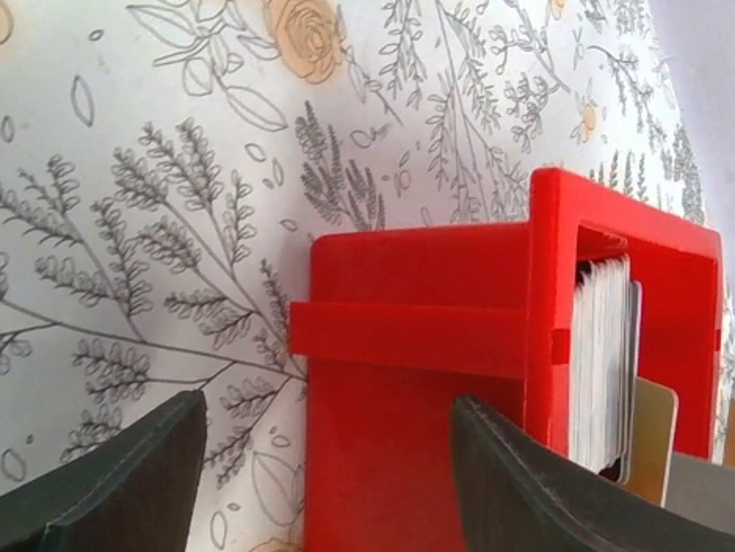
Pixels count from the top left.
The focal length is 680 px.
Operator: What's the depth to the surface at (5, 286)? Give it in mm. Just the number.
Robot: 129
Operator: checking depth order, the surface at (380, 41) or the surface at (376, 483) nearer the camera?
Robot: surface at (376, 483)
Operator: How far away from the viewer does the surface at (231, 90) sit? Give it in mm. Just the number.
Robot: 171
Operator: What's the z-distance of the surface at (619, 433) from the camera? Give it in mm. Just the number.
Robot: 170
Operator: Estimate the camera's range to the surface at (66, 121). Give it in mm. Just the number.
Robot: 139
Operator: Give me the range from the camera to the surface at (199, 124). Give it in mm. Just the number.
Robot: 164
